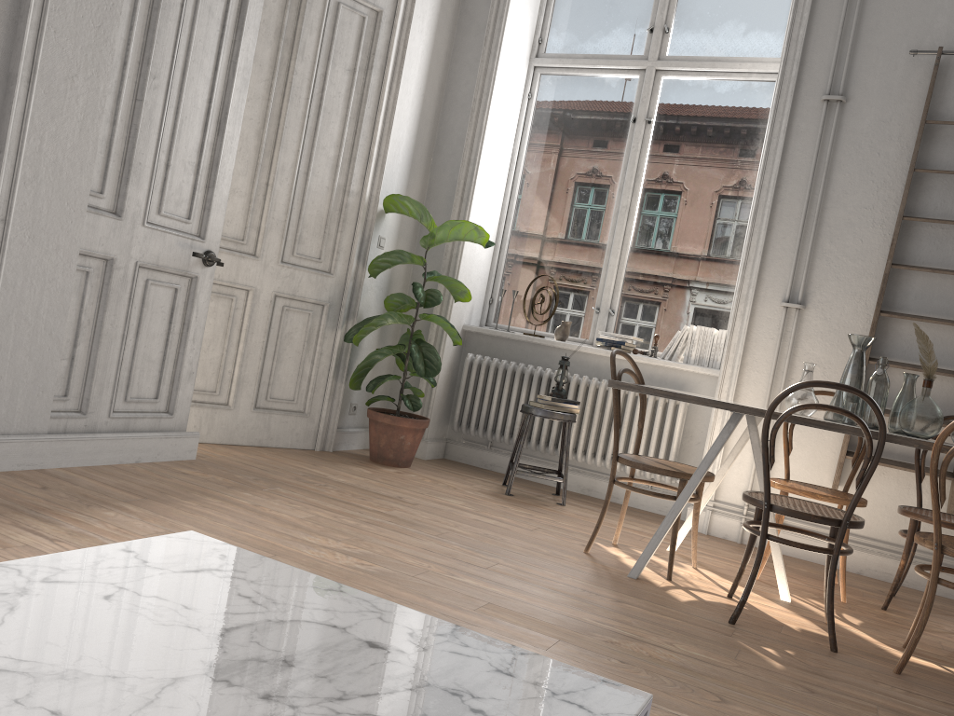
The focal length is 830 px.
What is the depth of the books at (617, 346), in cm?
537.0
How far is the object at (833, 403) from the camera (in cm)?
348.4
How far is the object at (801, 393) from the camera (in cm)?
342.2
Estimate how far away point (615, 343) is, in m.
5.356
